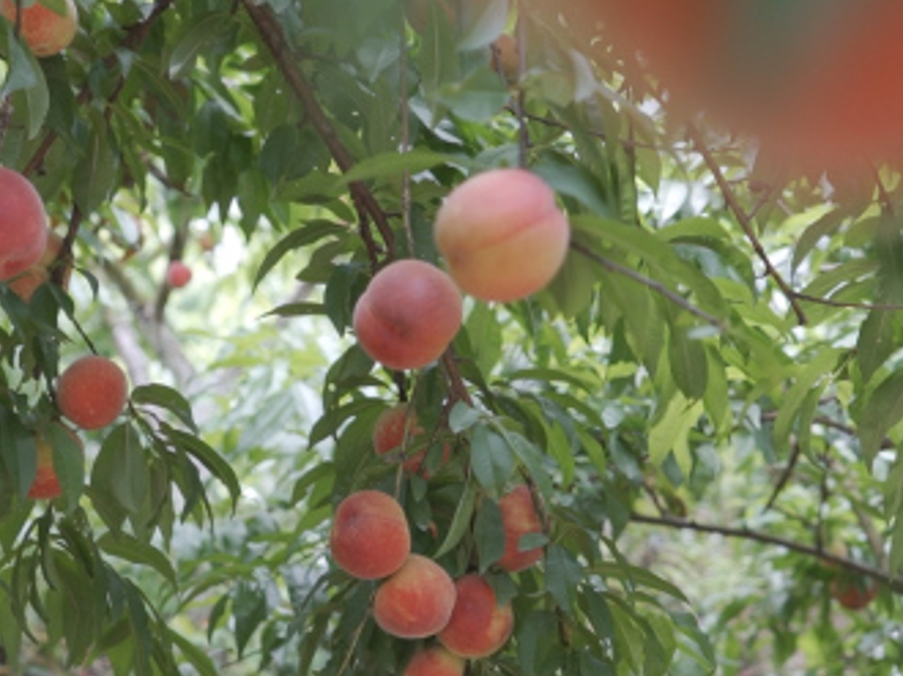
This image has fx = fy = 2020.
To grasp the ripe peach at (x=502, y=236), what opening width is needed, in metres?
0.072 m
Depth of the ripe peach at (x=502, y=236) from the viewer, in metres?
1.074 m
